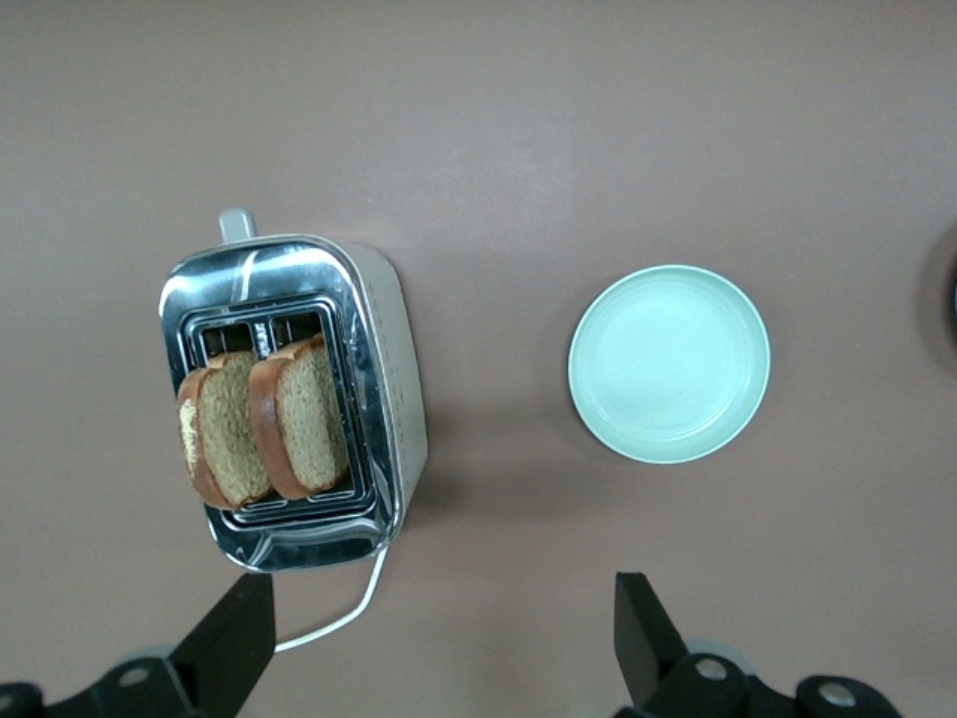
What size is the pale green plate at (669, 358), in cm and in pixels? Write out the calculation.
True size ≈ 20.0 cm
Edge pixels: (568, 364), (769, 364)
Apparent size = 769 − 568 = 201 px
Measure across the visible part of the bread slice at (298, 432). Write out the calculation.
True size ≈ 10.3 cm
Edge pixels: (281, 349), (311, 494)
Apparent size = √((311 − 281)² + (494 − 349)²) = 148 px
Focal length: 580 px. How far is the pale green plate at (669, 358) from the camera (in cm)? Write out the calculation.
Depth = focal length × true size / apparent size = 580 × 20.0 / 201 = 57.7 cm
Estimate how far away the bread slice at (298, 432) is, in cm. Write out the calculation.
Depth = focal length × true size / apparent size = 580 × 10.3 / 148 = 40.4 cm
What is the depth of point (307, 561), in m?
0.44
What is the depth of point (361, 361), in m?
0.42
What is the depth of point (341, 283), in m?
0.41
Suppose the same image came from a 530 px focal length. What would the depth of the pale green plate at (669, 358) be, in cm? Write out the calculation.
Depth = focal length × true size / apparent size = 530 × 20.0 / 201 = 52.7 cm
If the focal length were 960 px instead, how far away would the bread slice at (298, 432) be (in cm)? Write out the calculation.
Depth = focal length × true size / apparent size = 960 × 10.3 / 148 = 66.8 cm
